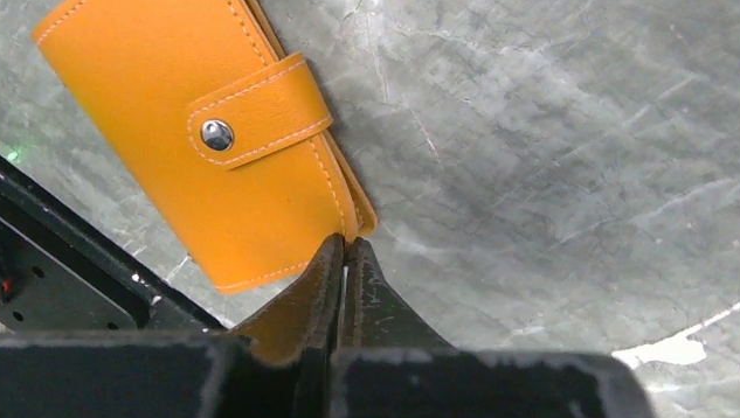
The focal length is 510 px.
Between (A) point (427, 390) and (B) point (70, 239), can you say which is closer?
(A) point (427, 390)

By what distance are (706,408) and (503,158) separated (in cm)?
11.6

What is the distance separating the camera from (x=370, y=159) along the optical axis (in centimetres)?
16.2

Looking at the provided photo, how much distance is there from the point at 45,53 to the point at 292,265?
99mm

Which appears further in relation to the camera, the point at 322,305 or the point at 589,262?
the point at 589,262

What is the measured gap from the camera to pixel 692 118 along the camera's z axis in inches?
5.11

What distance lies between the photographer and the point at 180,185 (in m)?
0.160

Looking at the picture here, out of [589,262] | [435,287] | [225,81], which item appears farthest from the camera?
[435,287]

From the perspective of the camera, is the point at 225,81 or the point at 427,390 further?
the point at 225,81

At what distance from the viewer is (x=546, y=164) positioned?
0.147 m

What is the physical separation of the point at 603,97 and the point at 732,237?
5.7cm

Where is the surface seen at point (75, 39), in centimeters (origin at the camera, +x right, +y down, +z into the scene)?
(-8.5, -4.9, 14.2)

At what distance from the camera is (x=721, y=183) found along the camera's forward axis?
0.136 m

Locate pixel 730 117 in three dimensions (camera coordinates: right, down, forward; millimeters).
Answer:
(92, -24, 127)

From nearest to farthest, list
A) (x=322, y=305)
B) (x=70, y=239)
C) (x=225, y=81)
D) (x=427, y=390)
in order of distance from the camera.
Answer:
1. (x=427, y=390)
2. (x=322, y=305)
3. (x=225, y=81)
4. (x=70, y=239)

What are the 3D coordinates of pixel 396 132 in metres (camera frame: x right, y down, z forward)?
(0.008, -0.024, 0.154)

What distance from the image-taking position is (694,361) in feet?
0.547

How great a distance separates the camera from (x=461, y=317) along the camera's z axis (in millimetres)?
184

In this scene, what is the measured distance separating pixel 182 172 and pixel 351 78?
2.35 inches

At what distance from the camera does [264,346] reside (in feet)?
0.240

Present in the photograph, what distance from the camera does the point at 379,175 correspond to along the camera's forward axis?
0.537 feet

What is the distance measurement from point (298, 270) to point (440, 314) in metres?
0.056

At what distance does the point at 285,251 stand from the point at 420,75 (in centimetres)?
7.0
